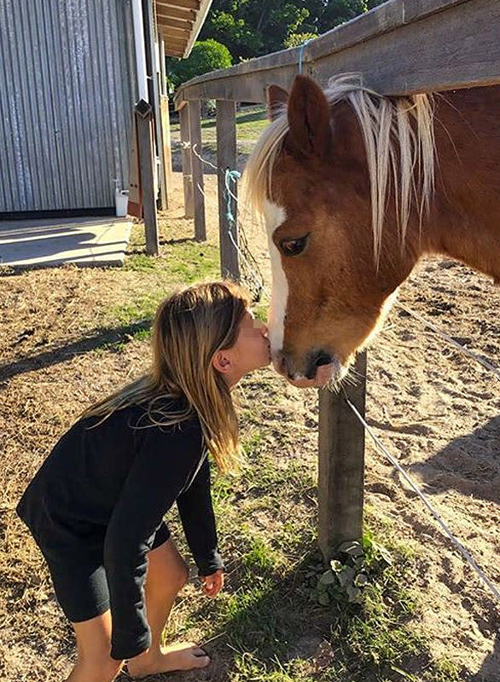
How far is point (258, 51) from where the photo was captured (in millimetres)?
41156

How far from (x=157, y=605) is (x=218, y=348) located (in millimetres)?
867

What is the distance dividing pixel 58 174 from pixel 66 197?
13.7 inches

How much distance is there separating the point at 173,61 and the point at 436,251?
34.8 metres

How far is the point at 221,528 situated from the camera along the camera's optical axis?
8.97ft

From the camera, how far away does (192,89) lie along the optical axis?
7398mm

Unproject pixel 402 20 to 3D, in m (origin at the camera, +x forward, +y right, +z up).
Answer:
(1.45, 0.34, 0.71)

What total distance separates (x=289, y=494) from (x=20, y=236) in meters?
6.85

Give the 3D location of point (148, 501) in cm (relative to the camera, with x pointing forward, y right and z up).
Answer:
(160, -25, -39)

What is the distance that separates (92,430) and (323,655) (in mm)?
1061

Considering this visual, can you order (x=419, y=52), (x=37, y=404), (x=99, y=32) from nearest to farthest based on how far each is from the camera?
(x=419, y=52)
(x=37, y=404)
(x=99, y=32)

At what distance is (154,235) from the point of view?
7422mm

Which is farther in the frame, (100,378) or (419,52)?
(100,378)

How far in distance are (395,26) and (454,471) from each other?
7.21 ft

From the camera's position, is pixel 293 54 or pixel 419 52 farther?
pixel 293 54

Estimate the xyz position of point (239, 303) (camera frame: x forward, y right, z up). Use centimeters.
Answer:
(182, -3, 10)

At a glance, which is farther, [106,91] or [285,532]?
[106,91]

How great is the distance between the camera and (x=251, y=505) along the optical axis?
290 centimetres

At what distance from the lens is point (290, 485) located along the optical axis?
3.02 meters

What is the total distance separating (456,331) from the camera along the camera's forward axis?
4801mm

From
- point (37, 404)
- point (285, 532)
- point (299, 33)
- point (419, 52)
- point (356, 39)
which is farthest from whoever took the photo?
point (299, 33)

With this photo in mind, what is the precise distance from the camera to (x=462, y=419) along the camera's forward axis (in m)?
3.60

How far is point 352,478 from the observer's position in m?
2.41
